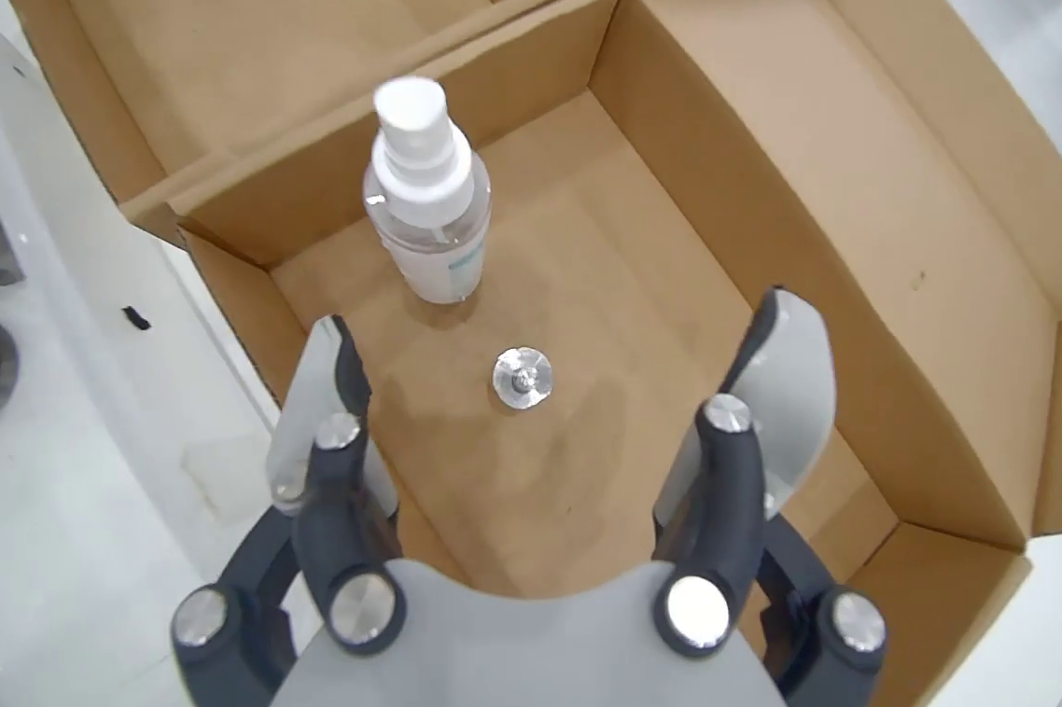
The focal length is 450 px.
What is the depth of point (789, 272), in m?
0.214
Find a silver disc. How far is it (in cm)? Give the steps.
Location: (522, 377)
Endpoints: (522, 347), (522, 408)
Apparent span = 408 - 347 = 61 px
Physical span ≈ 3.0 cm
Depth = focal length · physical span / apparent span = 450 · 3.0 / 61 = 22.1 cm
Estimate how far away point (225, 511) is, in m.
0.199
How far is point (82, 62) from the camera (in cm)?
19.5
